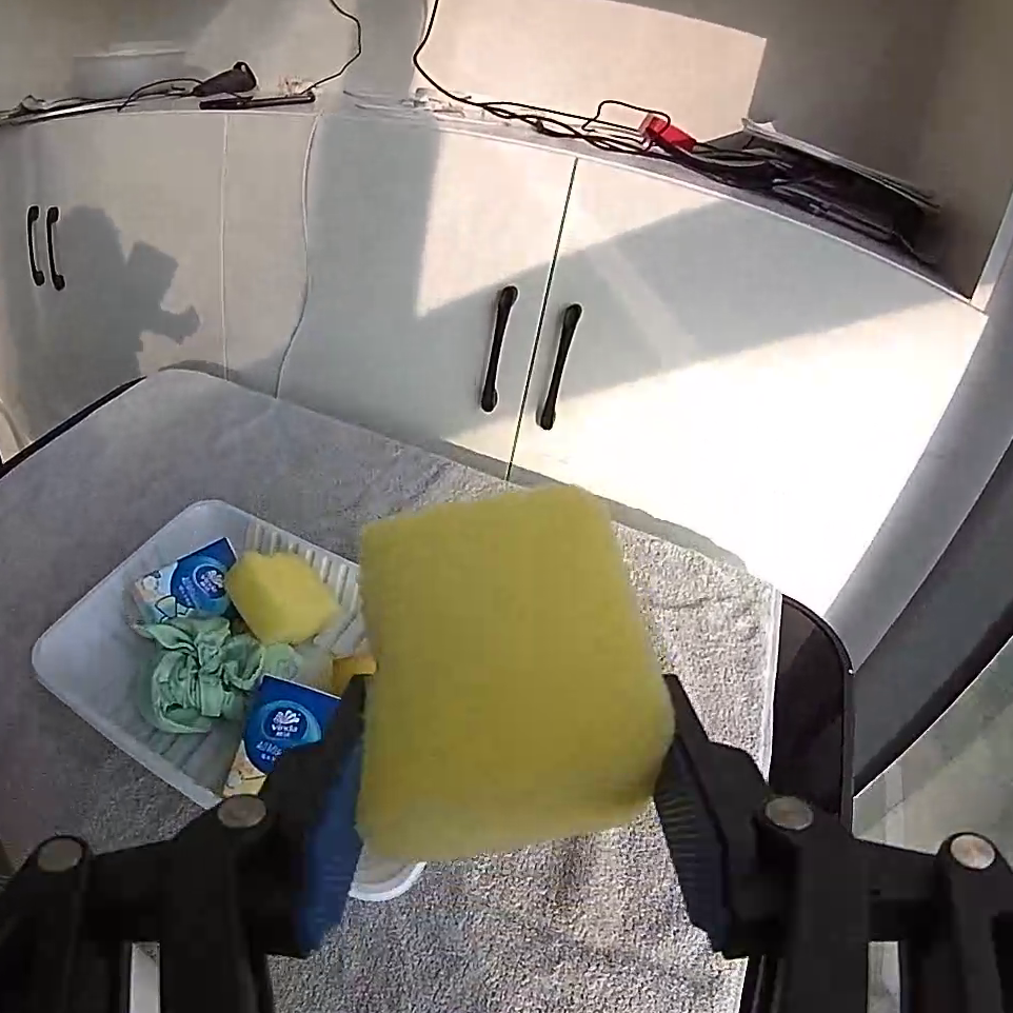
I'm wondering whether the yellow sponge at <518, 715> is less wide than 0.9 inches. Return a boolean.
False
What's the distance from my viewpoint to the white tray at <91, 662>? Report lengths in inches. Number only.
14.1
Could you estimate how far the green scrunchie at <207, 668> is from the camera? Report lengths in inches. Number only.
13.5
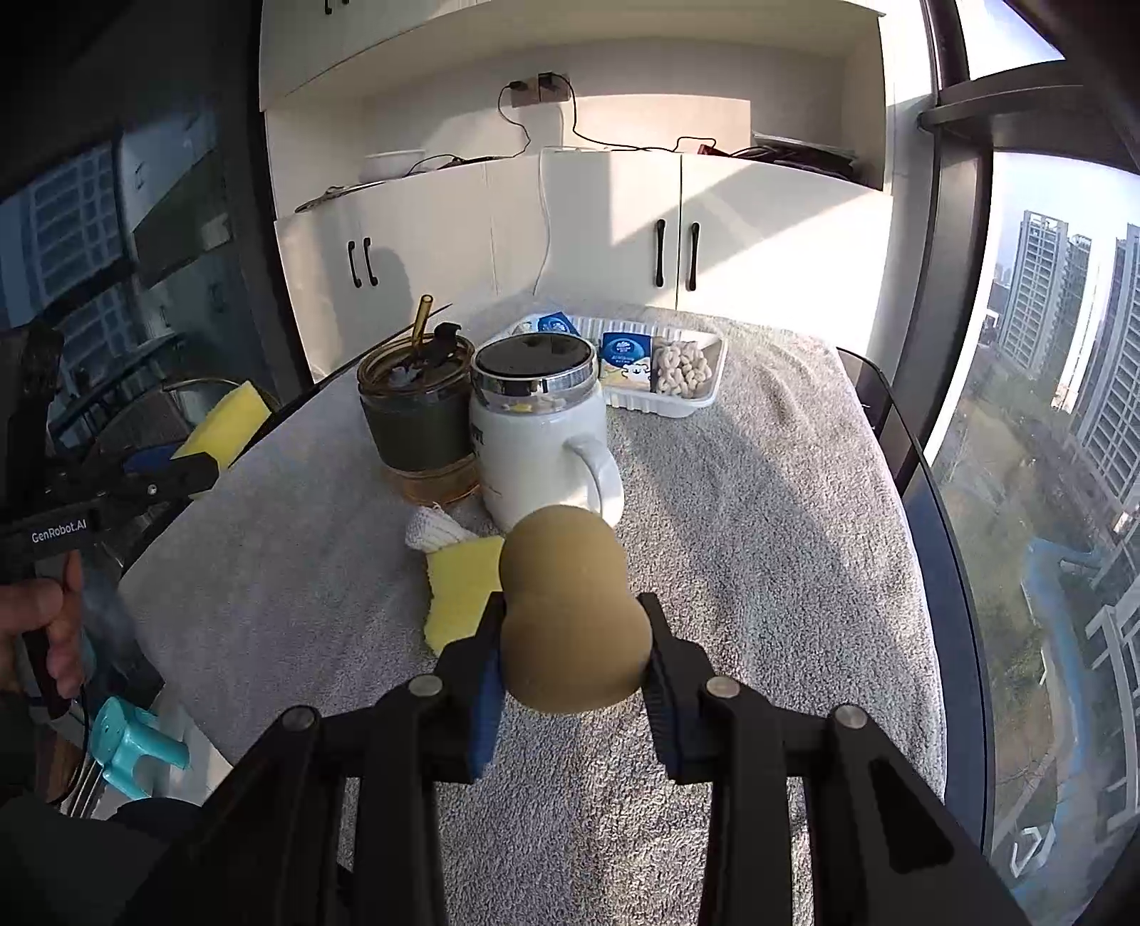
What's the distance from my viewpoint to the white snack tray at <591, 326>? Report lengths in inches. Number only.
22.1
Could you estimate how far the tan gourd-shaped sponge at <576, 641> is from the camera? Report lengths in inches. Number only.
3.5
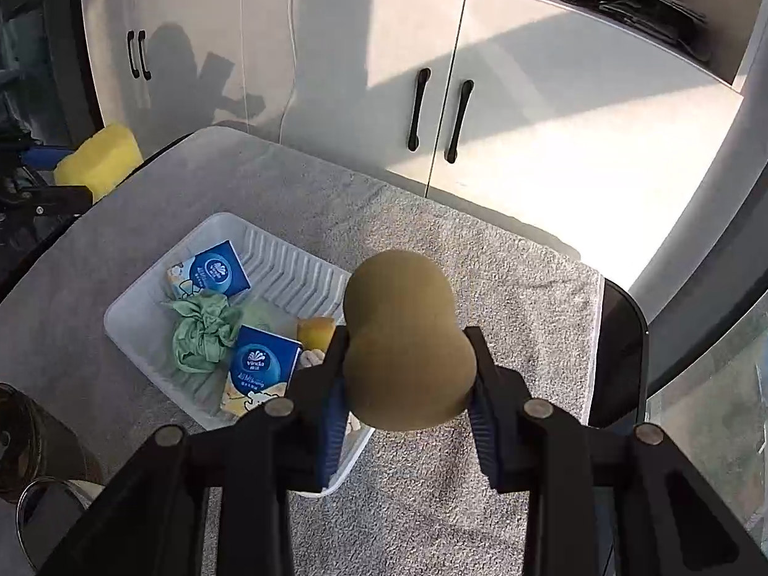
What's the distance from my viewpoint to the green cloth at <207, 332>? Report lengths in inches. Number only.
11.6
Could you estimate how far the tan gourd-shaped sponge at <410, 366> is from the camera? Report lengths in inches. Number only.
3.5
